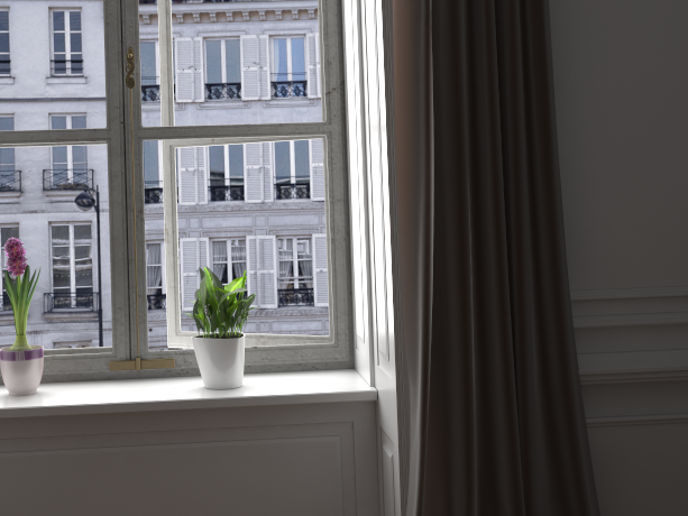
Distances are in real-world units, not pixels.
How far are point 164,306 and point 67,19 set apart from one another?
185 cm

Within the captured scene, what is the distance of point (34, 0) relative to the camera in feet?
19.1

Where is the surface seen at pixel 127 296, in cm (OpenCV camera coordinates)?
(-70, 12, 319)

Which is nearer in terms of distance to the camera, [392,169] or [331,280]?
[392,169]

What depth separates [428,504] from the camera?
2557 mm

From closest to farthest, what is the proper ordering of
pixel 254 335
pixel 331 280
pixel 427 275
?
pixel 427 275 → pixel 331 280 → pixel 254 335

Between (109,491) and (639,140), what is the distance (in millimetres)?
1785

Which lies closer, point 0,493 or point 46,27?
point 0,493

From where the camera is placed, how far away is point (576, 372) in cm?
264

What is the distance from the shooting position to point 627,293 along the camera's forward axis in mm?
2708

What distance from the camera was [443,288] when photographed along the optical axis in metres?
2.53

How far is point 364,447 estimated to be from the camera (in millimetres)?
3002

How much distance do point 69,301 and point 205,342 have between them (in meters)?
3.20

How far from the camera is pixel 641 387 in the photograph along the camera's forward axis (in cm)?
274

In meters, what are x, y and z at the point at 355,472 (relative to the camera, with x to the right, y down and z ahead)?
(0.03, 0.63, 3.00)

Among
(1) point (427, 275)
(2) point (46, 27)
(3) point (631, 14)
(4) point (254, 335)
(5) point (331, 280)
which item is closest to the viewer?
(1) point (427, 275)

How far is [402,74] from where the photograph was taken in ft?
8.19

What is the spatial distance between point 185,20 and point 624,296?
13.2ft

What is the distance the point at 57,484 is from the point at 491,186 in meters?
1.50

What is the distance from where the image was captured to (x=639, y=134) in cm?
270

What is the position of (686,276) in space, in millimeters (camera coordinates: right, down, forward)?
(915, 45, 2738)

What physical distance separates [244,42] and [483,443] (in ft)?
13.2

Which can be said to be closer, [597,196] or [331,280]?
[597,196]
